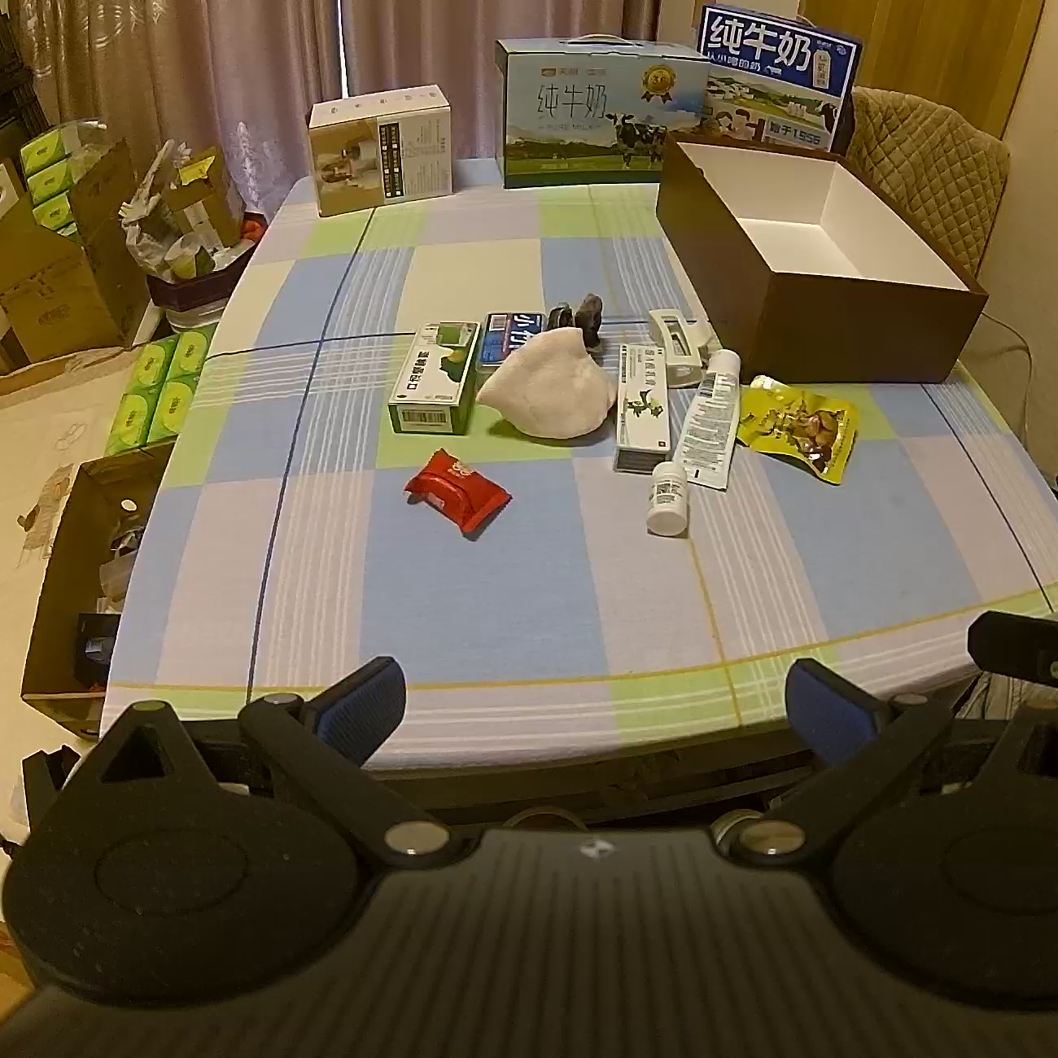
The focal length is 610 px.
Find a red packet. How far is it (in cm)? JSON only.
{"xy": [458, 491], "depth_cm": 39.9}
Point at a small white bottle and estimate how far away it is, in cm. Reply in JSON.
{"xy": [667, 499], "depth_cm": 40.3}
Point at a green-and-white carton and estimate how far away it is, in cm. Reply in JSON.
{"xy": [435, 389], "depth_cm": 44.1}
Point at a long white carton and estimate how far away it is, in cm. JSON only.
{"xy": [643, 408], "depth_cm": 45.3}
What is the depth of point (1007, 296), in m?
0.961
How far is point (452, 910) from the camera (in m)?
0.049
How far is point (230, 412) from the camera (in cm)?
45.1
